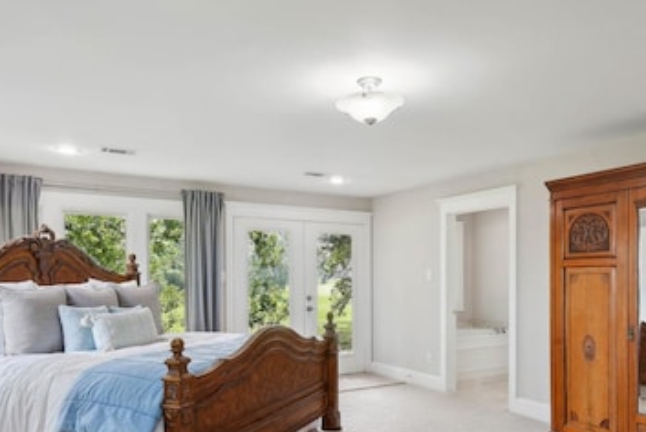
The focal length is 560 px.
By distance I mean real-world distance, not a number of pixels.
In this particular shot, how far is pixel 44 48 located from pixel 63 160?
9.16 ft

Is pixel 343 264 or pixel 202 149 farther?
pixel 343 264

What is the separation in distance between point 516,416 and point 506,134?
2595 millimetres

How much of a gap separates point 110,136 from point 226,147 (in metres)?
0.89

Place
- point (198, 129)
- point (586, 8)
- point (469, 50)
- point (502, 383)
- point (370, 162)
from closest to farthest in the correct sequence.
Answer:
point (586, 8) → point (469, 50) → point (198, 129) → point (370, 162) → point (502, 383)

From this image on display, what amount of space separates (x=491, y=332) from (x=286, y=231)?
10.2 ft

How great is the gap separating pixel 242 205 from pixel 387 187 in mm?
1739

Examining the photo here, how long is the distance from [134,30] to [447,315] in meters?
4.60

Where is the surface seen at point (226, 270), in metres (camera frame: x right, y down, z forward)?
(-1.12, 0.66, 6.61)

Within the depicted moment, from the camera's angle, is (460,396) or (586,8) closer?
(586,8)

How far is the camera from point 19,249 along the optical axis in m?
4.75

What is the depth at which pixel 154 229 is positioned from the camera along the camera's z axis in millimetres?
6301

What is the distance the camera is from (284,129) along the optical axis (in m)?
4.32

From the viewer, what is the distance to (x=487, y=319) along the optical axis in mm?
8091

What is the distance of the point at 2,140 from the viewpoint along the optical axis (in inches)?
187

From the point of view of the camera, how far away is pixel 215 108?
385cm

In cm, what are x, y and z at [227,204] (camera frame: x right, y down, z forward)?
(-109, -11, 669)

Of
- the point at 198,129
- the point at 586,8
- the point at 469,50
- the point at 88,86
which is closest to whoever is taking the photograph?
the point at 586,8

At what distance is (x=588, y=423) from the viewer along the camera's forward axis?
382 cm

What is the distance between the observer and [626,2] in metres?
2.32

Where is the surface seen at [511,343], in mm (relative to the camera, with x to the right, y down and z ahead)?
(1829, 1237, 5226)

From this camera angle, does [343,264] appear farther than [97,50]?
Yes

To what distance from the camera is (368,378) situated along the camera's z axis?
6.97 meters
